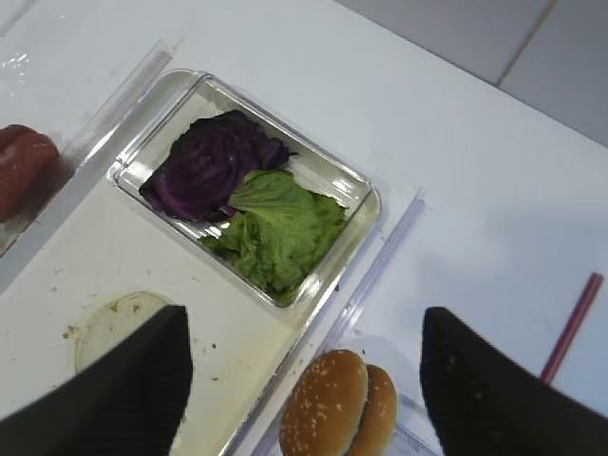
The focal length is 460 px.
Q1. What depth would a depth sensor at the camera report for the lettuce?
A1. 40.2 cm.

Q2. The lettuce, left of the hand or right of it?
A2. Left.

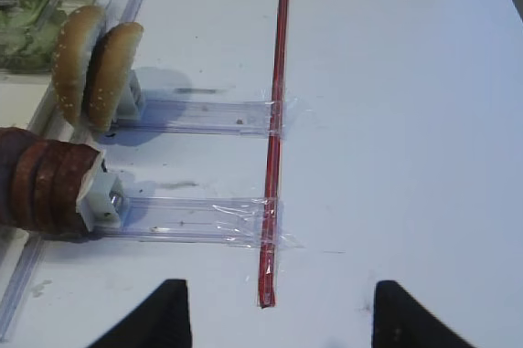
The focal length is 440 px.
Q3. What depth would a depth sensor at the camera report for the patties @ (37, 189)?
A3. 28.3 cm.

Q4. The patties @ (37, 189), left of the hand or right of it?
A4. Left.

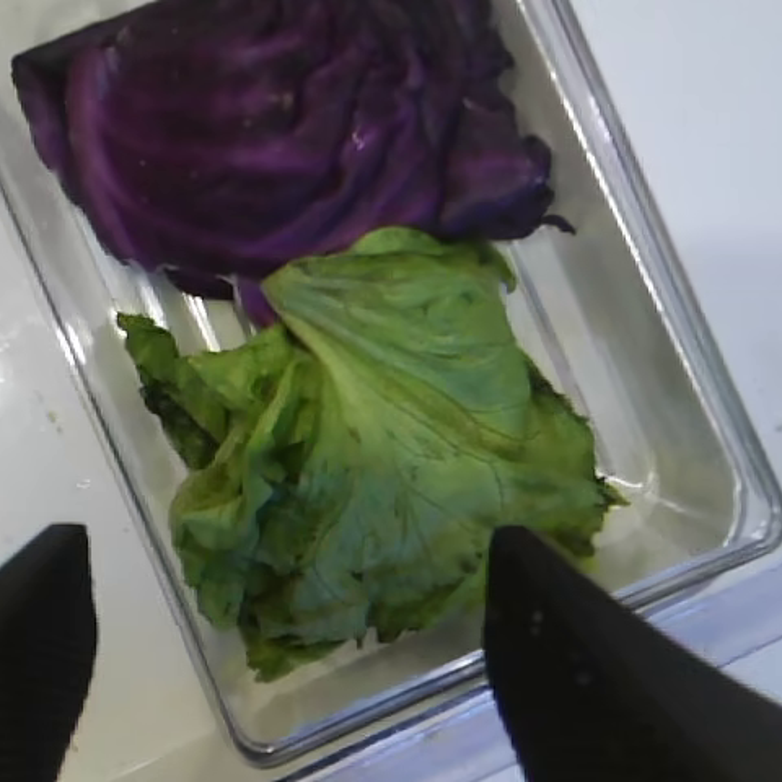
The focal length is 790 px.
Q5. What depth would a depth sensor at the camera report for the cabbage?
A5. 18.3 cm.

Q6. The lettuce, left of the hand or right of it?
A6. Right.

